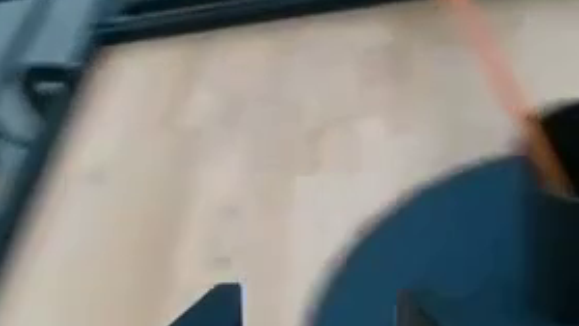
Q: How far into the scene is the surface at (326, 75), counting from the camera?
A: I'd say 65.8 cm.
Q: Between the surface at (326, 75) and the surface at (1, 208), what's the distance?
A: About 33.0 cm apart.
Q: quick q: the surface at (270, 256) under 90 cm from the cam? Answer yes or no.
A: yes
